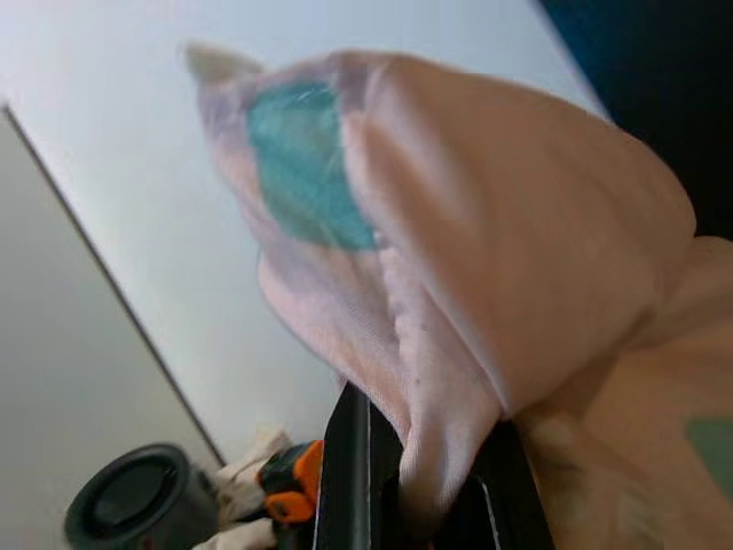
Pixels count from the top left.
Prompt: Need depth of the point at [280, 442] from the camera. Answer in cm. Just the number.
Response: 80.5

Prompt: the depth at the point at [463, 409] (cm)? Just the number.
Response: 6.2

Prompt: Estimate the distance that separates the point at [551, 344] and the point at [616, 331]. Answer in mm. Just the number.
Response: 19

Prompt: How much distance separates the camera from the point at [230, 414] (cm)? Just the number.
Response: 88.0

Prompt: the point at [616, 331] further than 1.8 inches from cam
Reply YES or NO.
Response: YES

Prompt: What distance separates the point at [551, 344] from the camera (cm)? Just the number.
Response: 7.0

